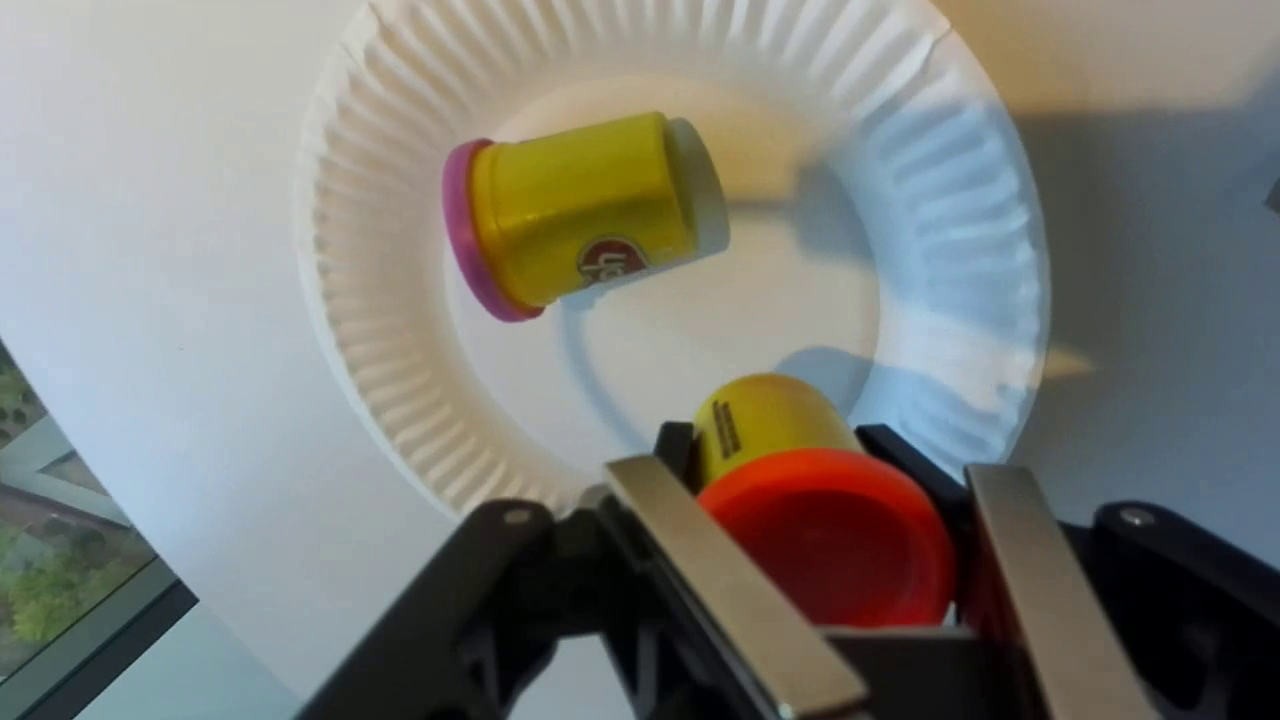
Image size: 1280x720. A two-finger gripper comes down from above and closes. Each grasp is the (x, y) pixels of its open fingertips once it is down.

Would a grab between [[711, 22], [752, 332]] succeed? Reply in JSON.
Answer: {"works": false, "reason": "slips"}

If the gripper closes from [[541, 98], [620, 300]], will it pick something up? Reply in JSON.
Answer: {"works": true}

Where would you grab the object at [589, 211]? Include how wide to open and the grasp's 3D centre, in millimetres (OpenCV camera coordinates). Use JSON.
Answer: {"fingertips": [[521, 54], [612, 348]], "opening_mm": 82, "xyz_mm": [-20, -41, 198]}

